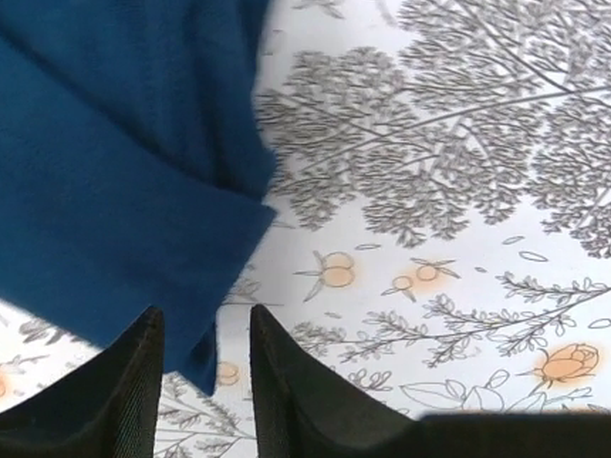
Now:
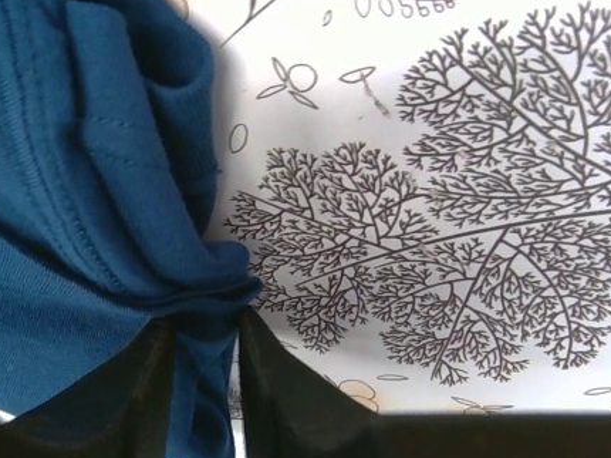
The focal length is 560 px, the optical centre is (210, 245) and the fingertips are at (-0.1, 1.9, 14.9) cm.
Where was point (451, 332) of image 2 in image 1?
[416, 201]
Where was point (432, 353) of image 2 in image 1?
[400, 221]
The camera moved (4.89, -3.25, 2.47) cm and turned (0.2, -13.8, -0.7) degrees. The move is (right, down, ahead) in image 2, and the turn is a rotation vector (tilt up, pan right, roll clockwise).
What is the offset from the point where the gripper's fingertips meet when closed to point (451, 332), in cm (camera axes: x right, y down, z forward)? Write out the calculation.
Same point in image 1: (416, 201)
Lens distortion: small
Corrected for the turn = (416, 201) rotated by (-0.2, 13.8, 0.7) degrees = (588, 201)
Parallax in x = 588 - 451 = 137 px
Pixels from centre = 588 - 210 = 378 px
Depth = (focal length * move right - pixels from centre * move ahead) / parallax = (560 * 4.89 - 378 * 2.47) / 137 = (2738.4 - 933.66) / 137 = 1804.74 / 137 = 13.2 cm
Right of the camera = (x - centre x) * depth / focal length = (451 - 210) * 13.2 / 560 = 5.7 cm
Down from the camera = (y - centre y) * depth / focal length = (332 - 245) * 13.2 / 560 = 2.1 cm
From the fingertips = (right, down, depth) - fingertips = (5.7, 2.1, 13.2) - (-0.1, 1.9, 14.9) = (5.8, 0.2, -1.7) cm
Between the fingers? no
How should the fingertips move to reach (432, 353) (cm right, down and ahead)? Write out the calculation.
Same point in image 1: (400, 221)
Lens distortion: small
Corrected for the turn = (400, 221) rotated by (-0.2, 13.8, 0.7) degrees = (568, 224)
Parallax in x = 568 - 432 = 136 px
Pixels from centre = 568 - 210 = 358 px
Depth = (focal length * move right - pixels from centre * move ahead) / parallax = (560 * 4.89 - 358 * 2.47) / 136 = (2738.4 - 884.26) / 136 = 1854.14 / 136 = 13.6 cm
Right of the camera = (x - centre x) * depth / focal length = (432 - 210) * 13.6 / 560 = 5.4 cm
Down from the camera = (y - centre y) * depth / focal length = (353 - 245) * 13.6 / 560 = 2.6 cm
From the fingertips = (right, down, depth) - fingertips = (5.4, 2.6, 13.6) - (-0.1, 1.9, 14.9) = (5.5, 0.7, -1.3) cm
Between the fingers? no
